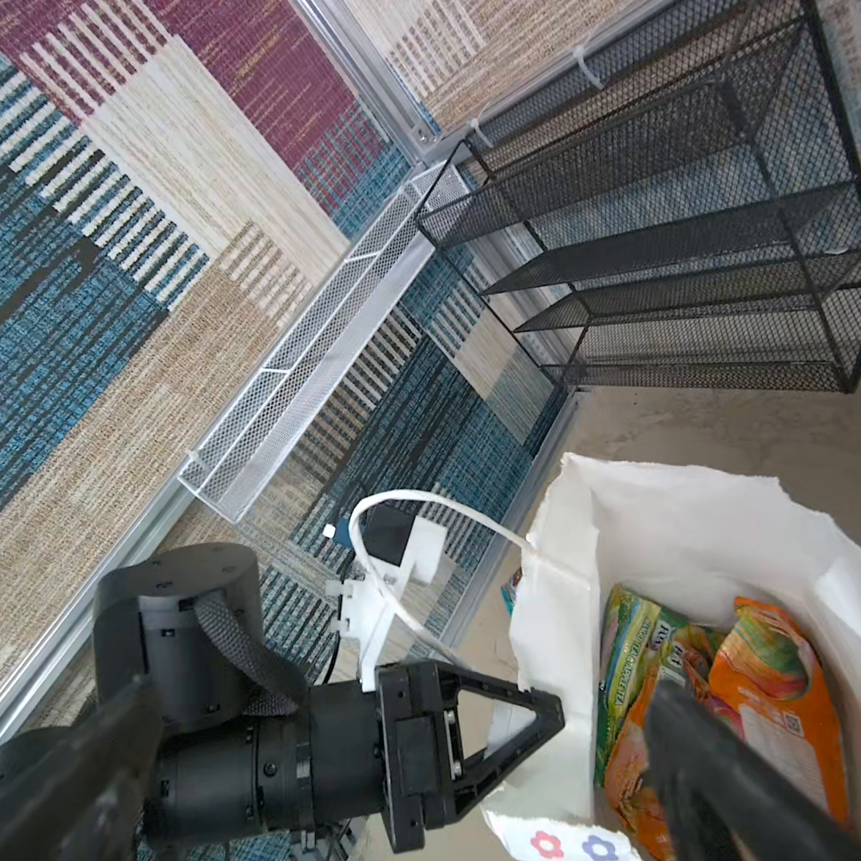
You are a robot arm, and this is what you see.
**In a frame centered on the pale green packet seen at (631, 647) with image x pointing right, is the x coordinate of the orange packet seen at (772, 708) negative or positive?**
positive

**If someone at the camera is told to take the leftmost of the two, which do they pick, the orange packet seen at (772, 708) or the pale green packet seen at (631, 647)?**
the pale green packet

